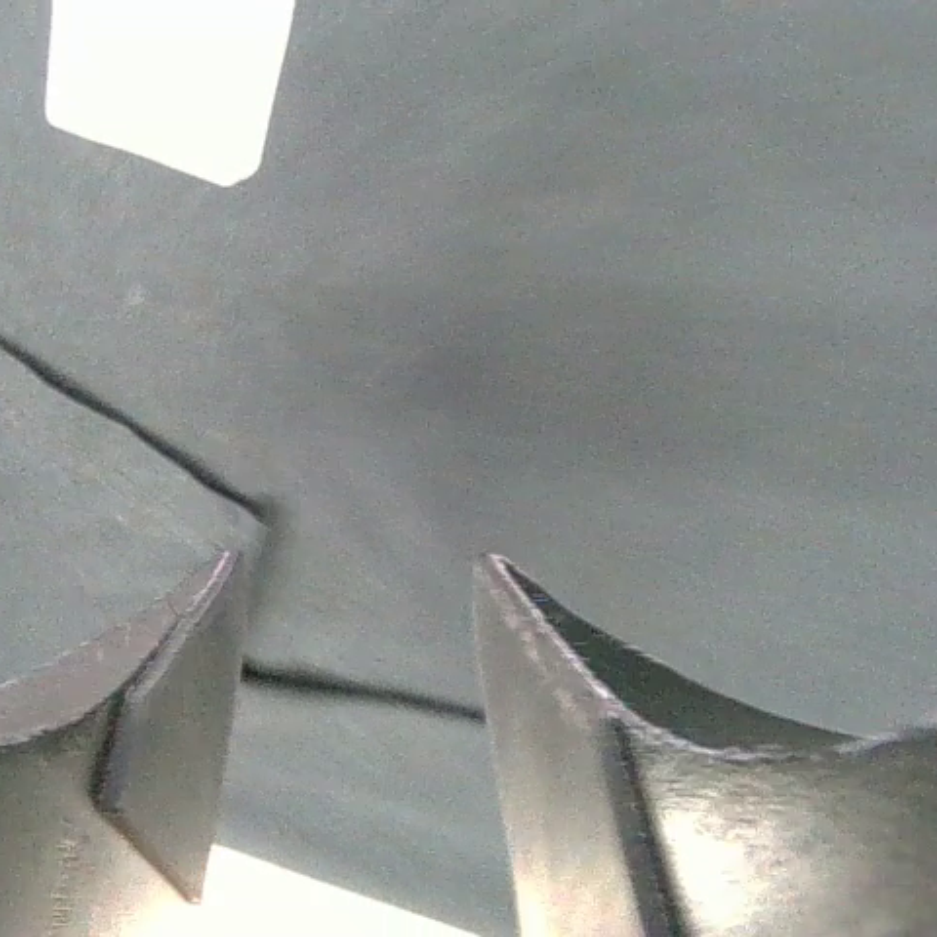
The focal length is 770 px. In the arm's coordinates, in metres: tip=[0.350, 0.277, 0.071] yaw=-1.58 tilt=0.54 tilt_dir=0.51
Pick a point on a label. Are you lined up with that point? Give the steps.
Label: pixel (168, 82)
Spot straight below the gripper: (421, 467)
Error right in the image ~ -0.060 m
Error up in the image ~ 0.089 m
Image right, in the arm's axes = (cos(yaw), sin(yaw)) = (cos(-1.58), sin(-1.58)) = (-0.009, -1.000)
Image up, in the arm's axes = (-sin(yaw), cos(yaw)) = (1.000, -0.009)
Move = error right * image right + error up * image up = -0.060 * (-0.009, -1.000) + 0.089 * (1.000, -0.009) = (0.090, 0.059) m
Target = tip + move = (0.350, 0.277) + (0.090, 0.059) = (0.440, 0.336) m
Distance to move = sqrt(0.090**2 + 0.059**2) = 0.108 m
Lined up (within 0.02 m)? 0.108 >= 0.02, so no
